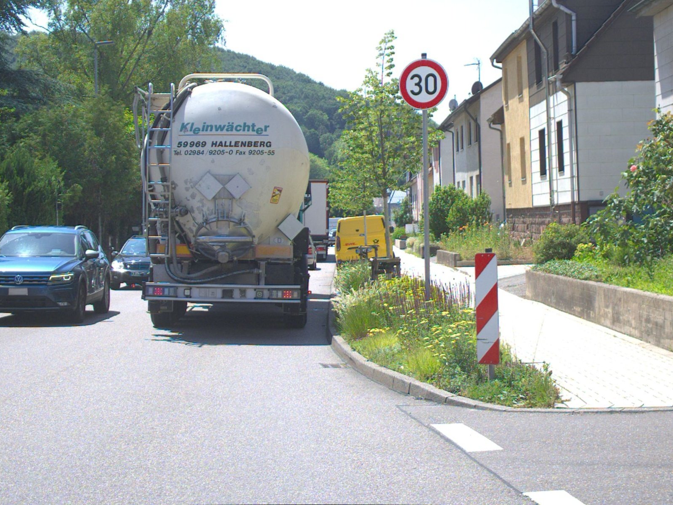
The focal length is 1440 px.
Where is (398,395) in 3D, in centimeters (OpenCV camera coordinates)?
(58, 134, 1363)

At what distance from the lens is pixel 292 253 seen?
69.4 ft

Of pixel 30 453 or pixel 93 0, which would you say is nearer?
pixel 30 453

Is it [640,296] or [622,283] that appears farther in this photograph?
[622,283]

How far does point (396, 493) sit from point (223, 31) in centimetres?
6227

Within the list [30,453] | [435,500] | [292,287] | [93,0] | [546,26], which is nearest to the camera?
[435,500]

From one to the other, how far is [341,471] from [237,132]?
473 inches

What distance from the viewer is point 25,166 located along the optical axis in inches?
1669

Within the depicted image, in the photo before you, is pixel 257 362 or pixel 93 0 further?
pixel 93 0

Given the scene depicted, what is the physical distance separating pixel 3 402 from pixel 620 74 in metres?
27.7

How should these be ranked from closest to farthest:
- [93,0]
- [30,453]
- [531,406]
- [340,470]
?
[340,470]
[30,453]
[531,406]
[93,0]

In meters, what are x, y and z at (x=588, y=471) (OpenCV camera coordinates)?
(1.57, 1.36, 9.01)

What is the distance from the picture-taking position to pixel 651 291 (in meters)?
18.5

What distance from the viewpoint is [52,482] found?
28.7ft

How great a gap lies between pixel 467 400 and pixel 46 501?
528 centimetres

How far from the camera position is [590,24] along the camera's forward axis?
127 feet

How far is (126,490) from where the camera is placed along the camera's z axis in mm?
8492

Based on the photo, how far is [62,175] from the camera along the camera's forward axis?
4299 cm

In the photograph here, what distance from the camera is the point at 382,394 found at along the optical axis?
13423 millimetres

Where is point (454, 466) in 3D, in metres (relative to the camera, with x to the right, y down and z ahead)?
(0.76, 1.37, 9.28)

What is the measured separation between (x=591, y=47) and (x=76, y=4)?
1410 inches

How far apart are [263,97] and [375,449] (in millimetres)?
11455

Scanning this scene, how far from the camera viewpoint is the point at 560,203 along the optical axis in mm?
43756
